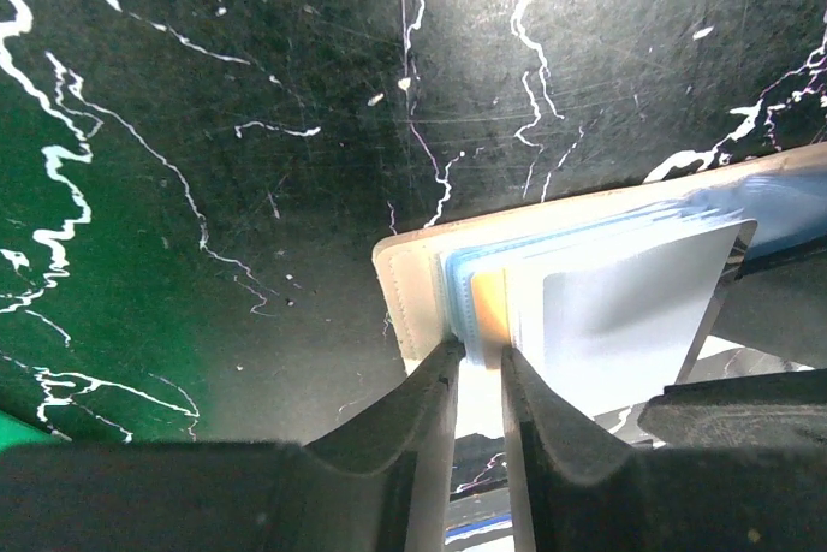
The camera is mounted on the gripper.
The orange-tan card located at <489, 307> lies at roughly 131 millimeters from the camera.
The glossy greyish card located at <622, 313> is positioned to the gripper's right.
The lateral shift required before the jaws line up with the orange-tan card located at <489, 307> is 4 millimeters right.
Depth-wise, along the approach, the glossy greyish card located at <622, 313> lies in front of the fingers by 7 millimeters.
